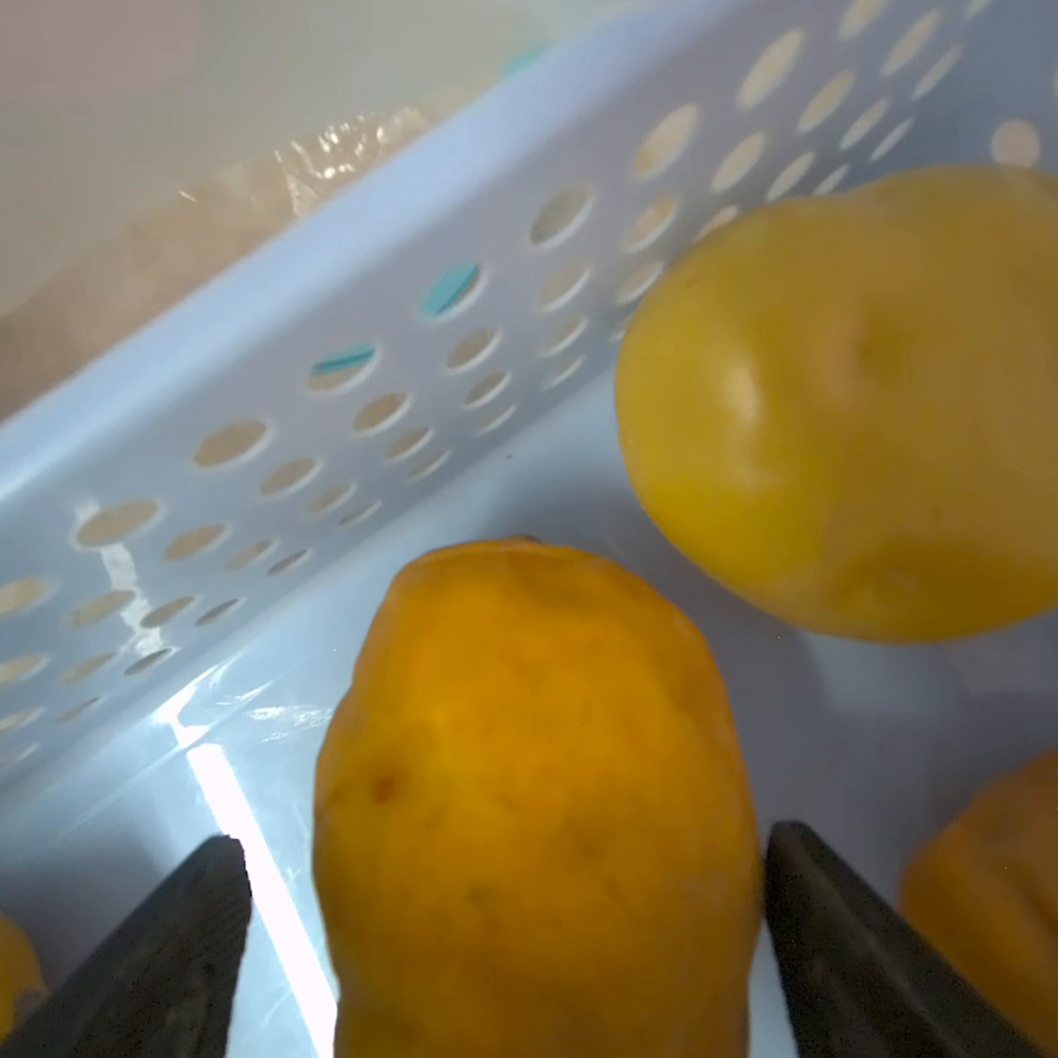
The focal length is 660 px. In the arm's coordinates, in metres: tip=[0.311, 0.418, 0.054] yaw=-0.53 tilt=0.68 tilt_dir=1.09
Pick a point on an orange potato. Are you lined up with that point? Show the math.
Orange potato: at (536, 794)
Spot straight below the gripper: (511, 870)
Gap right in the image ≈ 0.004 m
Gap up in the image ≈ 0.014 m
Image right, in the arm's axes = (cos(yaw), sin(yaw)) = (cos(-0.53), sin(-0.53)) = (0.863, -0.506)
Image up, in the arm's axes = (-sin(yaw), cos(yaw)) = (0.506, 0.863)
Move = gap right · image right + gap up · image up = 0.004 · (0.863, -0.506) + 0.014 · (0.506, 0.863) = (0.011, 0.010) m
New position = tip + move = (0.311, 0.418) + (0.011, 0.010) = (0.322, 0.428) m
Distance to move = √(0.011² + 0.010²) = 0.015 m
Lined up (within 0.02 m)? 0.015 < 0.02, so yes
